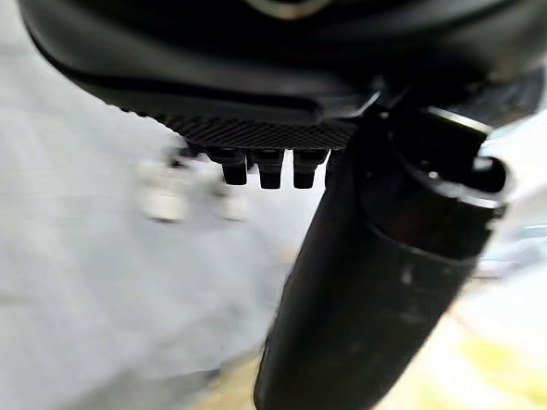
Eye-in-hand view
Quick sanity check: pixel (264, 365) more than 200 millimetres out from the camera? True or false?
=> False.
What depth would a depth sensor at the camera report for pixel (325, 337)?
=> 64 millimetres.
Pixel (182, 118) — depth?
=> 71 millimetres.
Tell which is farther away: pixel (280, 378) or pixel (535, 13).
=> Pixel (280, 378).
Any idea how far pixel (325, 337) is from pixel (535, 13)?
=> 69 millimetres.
In this picture, how far from the camera is pixel (354, 336)?
=> 62 millimetres.
So how far away from us is pixel (474, 50) in this picture?
=> 43 millimetres.
